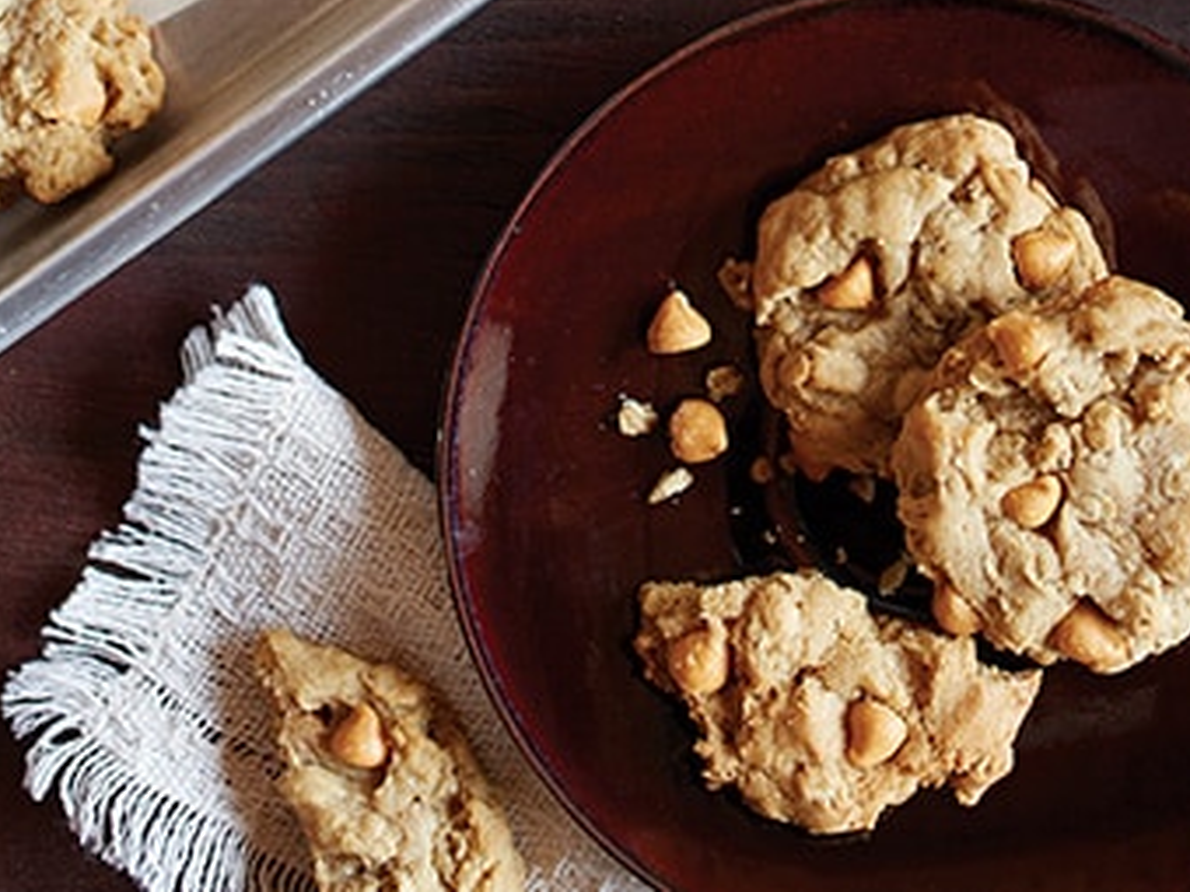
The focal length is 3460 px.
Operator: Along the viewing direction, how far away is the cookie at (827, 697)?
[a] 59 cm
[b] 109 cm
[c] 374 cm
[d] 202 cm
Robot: a
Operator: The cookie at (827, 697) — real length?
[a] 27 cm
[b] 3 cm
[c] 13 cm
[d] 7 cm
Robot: d
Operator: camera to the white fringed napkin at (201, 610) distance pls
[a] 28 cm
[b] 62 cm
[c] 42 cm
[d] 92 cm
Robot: b
